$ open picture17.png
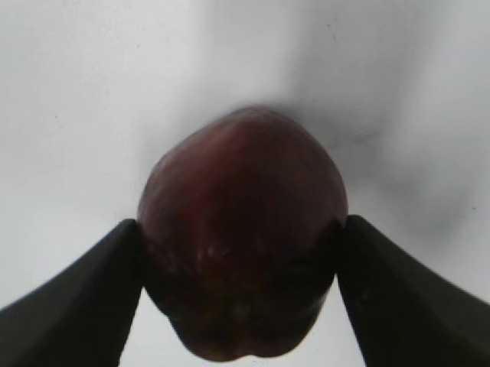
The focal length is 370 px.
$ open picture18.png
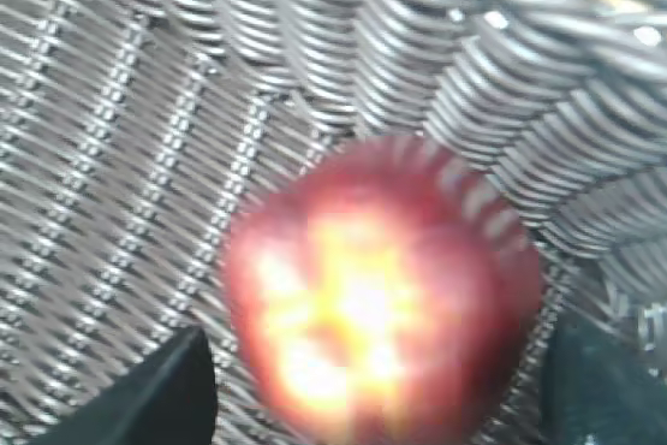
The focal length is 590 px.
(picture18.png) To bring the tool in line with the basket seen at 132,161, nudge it left.
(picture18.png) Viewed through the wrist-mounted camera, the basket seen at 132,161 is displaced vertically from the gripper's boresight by 0.021 m up.
